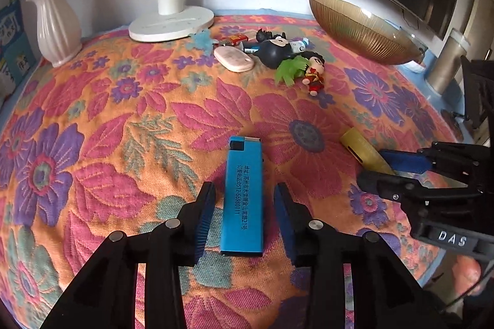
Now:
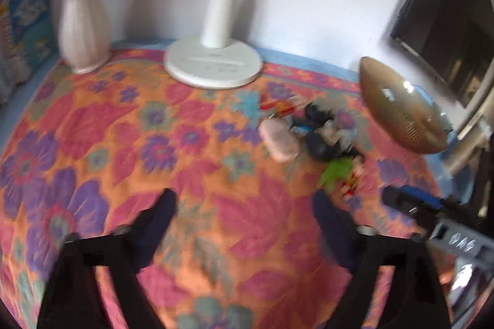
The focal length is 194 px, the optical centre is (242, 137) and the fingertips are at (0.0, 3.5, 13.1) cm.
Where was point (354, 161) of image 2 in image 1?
[310, 60]
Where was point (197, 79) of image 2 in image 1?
[156, 36]
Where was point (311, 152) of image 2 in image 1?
[265, 61]
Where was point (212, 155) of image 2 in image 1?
[172, 79]
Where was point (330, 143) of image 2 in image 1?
[278, 46]
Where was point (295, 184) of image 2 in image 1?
[253, 87]
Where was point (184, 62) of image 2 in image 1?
[144, 28]
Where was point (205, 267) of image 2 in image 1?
[167, 165]
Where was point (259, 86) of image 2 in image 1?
[213, 30]
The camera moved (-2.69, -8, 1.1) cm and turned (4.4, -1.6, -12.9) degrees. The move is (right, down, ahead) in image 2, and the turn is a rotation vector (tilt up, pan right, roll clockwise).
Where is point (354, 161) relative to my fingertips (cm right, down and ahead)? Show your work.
In image 1: (310, 60)
Lens distortion: too large to triangulate
Estimated depth ≈ 19.3 cm
Right of the camera ≈ 12.8 cm
Down from the camera ≈ 2.7 cm
From the fingertips = (right, down, depth) - fingertips = (12.8, 2.7, 19.3) - (0.0, 3.5, 13.1) = (12.8, -0.8, 6.2) cm
If I closed now, would that point be between the fingertips? no
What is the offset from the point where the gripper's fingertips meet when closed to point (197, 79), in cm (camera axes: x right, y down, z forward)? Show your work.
In image 1: (156, 36)
Lens distortion: too large to triangulate
Estimated depth ≈ 24.3 cm
Right of the camera ≈ -5.9 cm
Down from the camera ≈ -7.8 cm
From the fingertips = (right, down, depth) - fingertips = (-5.9, -7.8, 24.3) - (0.0, 3.5, 13.1) = (-5.9, -11.3, 11.2) cm
If I closed now, would that point be between the fingertips? no
